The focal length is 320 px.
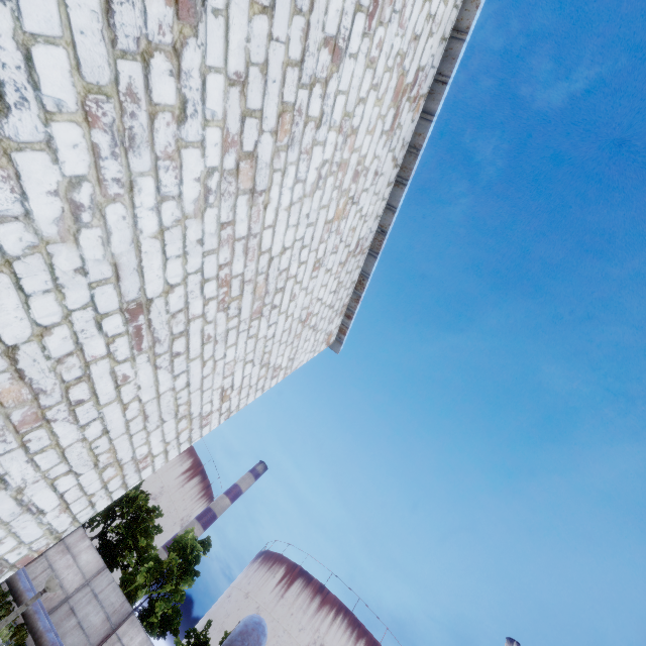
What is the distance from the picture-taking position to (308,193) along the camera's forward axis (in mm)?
4969

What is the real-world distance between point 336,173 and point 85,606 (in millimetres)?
23935

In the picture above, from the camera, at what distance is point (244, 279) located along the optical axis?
16.3 feet

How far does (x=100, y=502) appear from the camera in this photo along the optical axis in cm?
541

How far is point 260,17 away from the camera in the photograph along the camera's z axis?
2.98 metres

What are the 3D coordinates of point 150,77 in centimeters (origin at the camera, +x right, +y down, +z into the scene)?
(-138, -197, 259)

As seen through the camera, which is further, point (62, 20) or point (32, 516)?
point (32, 516)

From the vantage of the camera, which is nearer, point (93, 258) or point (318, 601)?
point (93, 258)

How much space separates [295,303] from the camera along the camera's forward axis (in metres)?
6.70

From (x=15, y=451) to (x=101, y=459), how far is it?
1.35 meters

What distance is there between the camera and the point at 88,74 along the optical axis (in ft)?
7.55

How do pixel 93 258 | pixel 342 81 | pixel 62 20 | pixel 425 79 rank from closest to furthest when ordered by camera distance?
pixel 62 20 < pixel 93 258 < pixel 342 81 < pixel 425 79

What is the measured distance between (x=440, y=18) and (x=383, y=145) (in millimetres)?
1883

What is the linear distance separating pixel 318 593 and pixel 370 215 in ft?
287

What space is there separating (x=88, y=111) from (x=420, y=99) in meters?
5.57

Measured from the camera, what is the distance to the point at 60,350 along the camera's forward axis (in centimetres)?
333

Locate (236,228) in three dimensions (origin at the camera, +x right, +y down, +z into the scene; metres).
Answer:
(-1.13, -1.24, 4.25)

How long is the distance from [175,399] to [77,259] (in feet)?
10.00

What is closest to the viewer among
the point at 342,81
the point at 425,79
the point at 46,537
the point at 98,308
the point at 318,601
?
the point at 98,308

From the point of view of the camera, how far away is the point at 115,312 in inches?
141

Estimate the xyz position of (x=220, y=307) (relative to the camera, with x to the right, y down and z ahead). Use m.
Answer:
(-1.56, -0.24, 4.91)

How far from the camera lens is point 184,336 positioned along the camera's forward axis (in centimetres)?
466

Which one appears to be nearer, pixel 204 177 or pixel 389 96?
pixel 204 177
